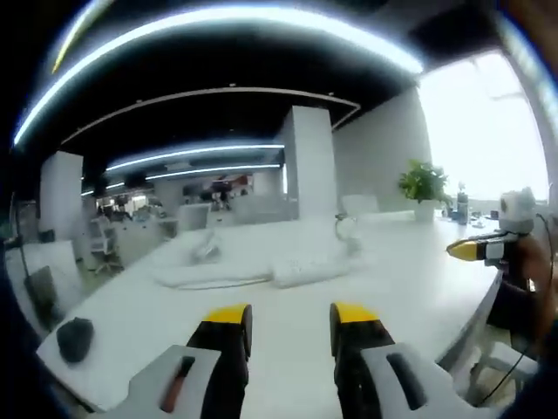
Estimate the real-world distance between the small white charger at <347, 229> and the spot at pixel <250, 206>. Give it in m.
Around 1.057 meters.
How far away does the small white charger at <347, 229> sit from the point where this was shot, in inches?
14.8 inches.
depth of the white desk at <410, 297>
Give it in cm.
Close to 22.8 centimeters.
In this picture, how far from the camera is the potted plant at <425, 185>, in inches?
I'd say 30.3 inches.
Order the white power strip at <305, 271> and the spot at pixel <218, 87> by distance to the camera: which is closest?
The white power strip at <305, 271> is the nearer one.
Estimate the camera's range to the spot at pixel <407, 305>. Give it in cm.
About 20.8 centimeters.
